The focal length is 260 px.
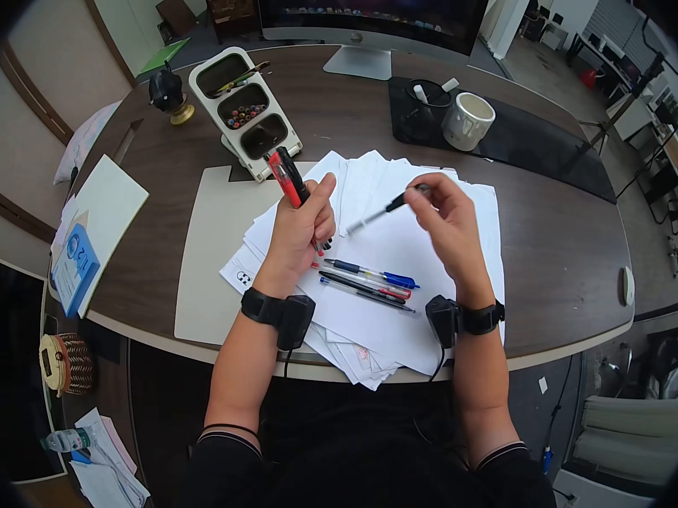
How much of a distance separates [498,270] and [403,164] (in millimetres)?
246

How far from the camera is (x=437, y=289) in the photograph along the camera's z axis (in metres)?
0.366

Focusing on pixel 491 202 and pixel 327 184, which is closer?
pixel 327 184

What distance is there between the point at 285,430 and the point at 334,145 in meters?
0.556

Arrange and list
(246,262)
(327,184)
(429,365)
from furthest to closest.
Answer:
1. (246,262)
2. (429,365)
3. (327,184)

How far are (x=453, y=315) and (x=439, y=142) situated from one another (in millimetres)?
364

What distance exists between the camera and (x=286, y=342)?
0.302 meters

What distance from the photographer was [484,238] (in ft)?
1.272

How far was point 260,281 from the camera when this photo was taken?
0.300 meters

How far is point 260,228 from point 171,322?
0.718 feet

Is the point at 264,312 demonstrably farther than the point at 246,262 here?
No

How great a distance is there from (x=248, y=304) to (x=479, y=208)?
392mm

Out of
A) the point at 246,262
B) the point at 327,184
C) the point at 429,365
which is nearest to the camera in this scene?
the point at 327,184

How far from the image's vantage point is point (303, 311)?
288 millimetres

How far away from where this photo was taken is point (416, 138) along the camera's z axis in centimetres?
46.7

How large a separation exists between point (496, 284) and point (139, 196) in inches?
27.88

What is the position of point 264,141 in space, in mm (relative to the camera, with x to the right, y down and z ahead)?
(-136, -205, 430)

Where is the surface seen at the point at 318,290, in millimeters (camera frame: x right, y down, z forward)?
(-30, 52, 366)

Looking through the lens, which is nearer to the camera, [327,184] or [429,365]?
[327,184]

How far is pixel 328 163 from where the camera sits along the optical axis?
426 millimetres

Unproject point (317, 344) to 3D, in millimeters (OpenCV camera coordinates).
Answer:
(-30, 126, 347)

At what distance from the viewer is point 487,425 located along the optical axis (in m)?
0.264

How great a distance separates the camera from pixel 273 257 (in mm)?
293
